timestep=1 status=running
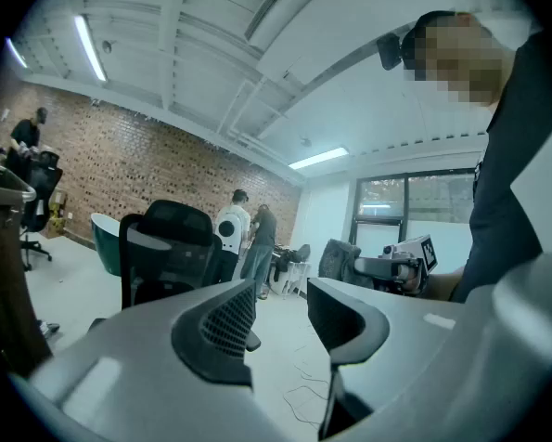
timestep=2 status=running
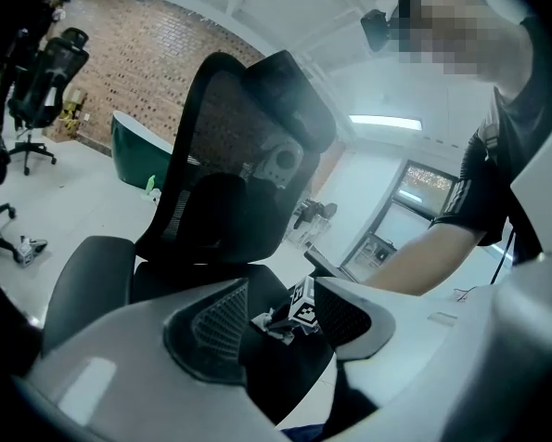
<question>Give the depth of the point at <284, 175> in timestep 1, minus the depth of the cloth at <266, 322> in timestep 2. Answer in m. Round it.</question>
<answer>2.8m</answer>
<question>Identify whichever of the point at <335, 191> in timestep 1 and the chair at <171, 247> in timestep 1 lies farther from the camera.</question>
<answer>the point at <335, 191> in timestep 1</answer>
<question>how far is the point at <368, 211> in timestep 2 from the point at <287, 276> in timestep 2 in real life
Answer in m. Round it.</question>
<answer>1.8m</answer>
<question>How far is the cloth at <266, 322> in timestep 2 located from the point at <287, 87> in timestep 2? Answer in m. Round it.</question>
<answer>0.7m</answer>
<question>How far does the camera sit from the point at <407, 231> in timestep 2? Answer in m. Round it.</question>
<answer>1.9m</answer>
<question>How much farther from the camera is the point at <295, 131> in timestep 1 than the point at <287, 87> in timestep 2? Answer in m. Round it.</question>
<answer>1.8m</answer>
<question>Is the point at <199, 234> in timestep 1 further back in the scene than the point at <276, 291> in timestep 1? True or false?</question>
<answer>false</answer>
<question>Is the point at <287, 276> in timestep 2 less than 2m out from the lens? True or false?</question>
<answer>true</answer>
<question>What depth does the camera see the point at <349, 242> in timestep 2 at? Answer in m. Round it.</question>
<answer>2.4m</answer>
